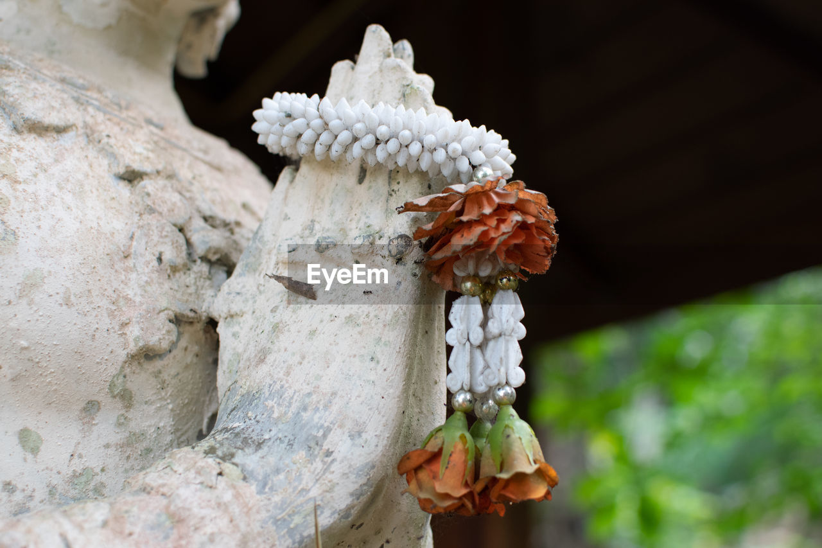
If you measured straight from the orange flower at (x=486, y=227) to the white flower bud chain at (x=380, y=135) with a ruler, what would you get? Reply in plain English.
The direct distance between the orange flower at (x=486, y=227) and the white flower bud chain at (x=380, y=135) works out to 5.4cm.
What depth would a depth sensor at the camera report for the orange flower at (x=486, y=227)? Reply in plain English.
From the viewpoint of this photo, the orange flower at (x=486, y=227) is 32.8cm away.
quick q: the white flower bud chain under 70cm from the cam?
Yes
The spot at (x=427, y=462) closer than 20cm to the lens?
No
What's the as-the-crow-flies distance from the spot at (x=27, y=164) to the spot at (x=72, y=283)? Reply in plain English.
The spot at (x=27, y=164) and the spot at (x=72, y=283) are 4.7cm apart.
